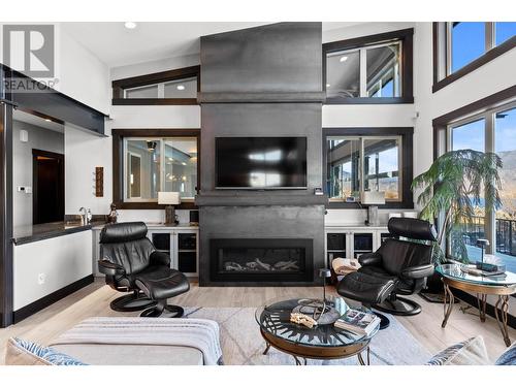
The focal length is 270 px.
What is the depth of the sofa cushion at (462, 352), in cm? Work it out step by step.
Edge pixels: (427, 362), (490, 361)
Real span ≈ 21.7 cm
Apparent span = √((490 − 427)² + (362 − 361)²) = 63 px
Depth = focal length × real span ÷ apparent span = 270 × 21.7 ÷ 63 = 93.0 cm
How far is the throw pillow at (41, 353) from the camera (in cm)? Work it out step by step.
Edge pixels: (5, 363), (88, 364)
Real span ≈ 25.9 cm
Apparent span = √((88 − 5)² + (364 − 363)²) = 83 px
Depth = focal length × real span ÷ apparent span = 270 × 25.9 ÷ 83 = 84.3 cm
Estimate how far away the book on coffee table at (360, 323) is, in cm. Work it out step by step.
Edge pixels: (339, 317), (378, 327)
Real span ≈ 27.2 cm
Apparent span = √((378 − 339)² + (327 − 317)²) = 40 px
Depth = focal length × real span ÷ apparent span = 270 × 27.2 ÷ 40 = 183.6 cm
